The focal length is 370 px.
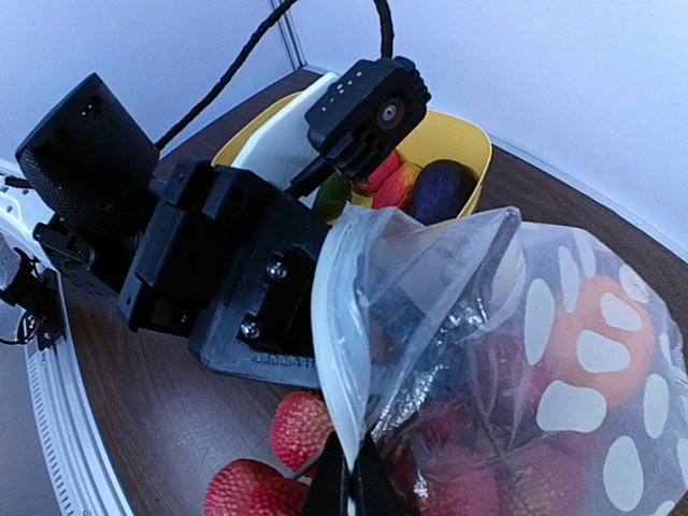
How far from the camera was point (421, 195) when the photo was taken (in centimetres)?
39.5

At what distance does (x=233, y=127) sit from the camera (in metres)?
0.696

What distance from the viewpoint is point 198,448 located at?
341 mm

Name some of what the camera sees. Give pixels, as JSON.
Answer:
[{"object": "zip-top bag", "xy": [538, 355]}, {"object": "zipper", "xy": [323, 323]}]

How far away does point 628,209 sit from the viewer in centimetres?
40.0

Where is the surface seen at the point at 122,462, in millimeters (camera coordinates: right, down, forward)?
(-281, 256, 340)

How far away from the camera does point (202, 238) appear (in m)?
0.109

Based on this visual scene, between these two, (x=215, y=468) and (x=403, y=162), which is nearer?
(x=215, y=468)

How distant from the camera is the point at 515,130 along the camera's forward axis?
1.621 feet

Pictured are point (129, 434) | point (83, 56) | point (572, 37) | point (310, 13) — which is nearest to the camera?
point (572, 37)

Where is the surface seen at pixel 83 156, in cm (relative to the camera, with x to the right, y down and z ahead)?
(-11.3, -4.2, 12.3)

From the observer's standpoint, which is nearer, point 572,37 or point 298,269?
point 298,269

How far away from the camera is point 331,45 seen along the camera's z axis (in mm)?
702

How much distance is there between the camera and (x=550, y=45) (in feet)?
1.168

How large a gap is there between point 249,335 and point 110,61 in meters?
0.750

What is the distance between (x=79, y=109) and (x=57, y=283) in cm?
63.1

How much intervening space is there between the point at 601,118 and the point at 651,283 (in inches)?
8.42

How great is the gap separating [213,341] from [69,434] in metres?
0.490
